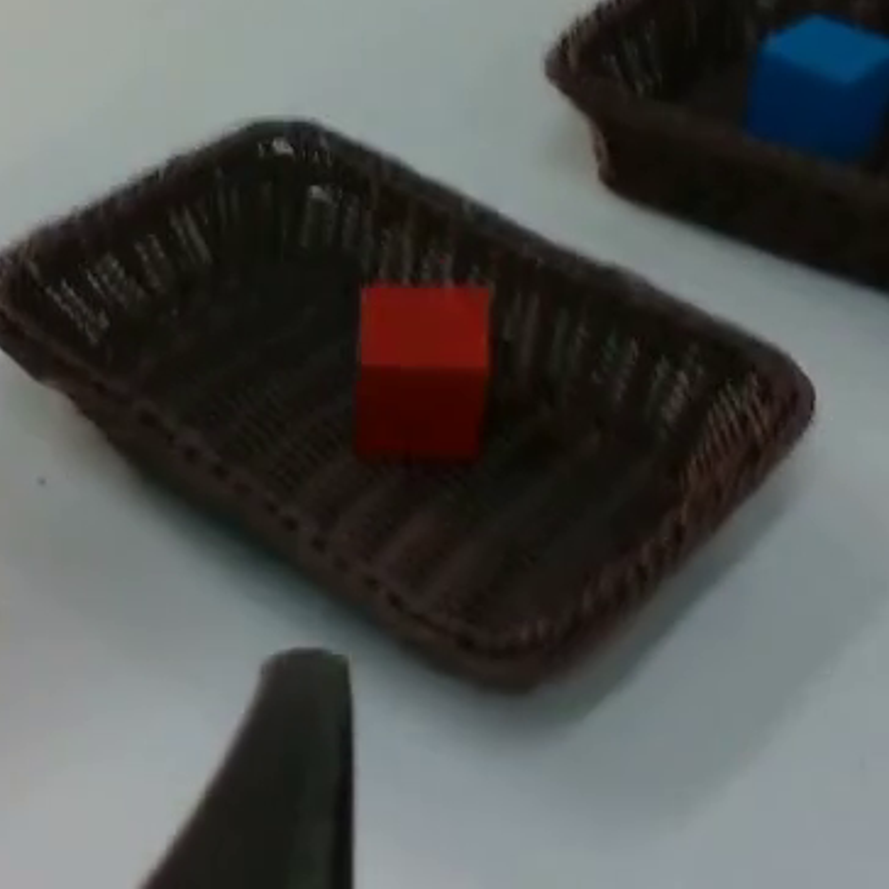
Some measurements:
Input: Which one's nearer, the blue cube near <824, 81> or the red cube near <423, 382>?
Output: The red cube, by the look of it.
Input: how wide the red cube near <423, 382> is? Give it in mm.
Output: I'd estimate 47 millimeters.
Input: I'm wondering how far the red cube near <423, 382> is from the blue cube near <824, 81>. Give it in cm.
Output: Somewhere around 27.8 centimeters.
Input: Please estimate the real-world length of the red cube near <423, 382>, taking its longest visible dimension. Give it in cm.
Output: 6.5 centimeters.
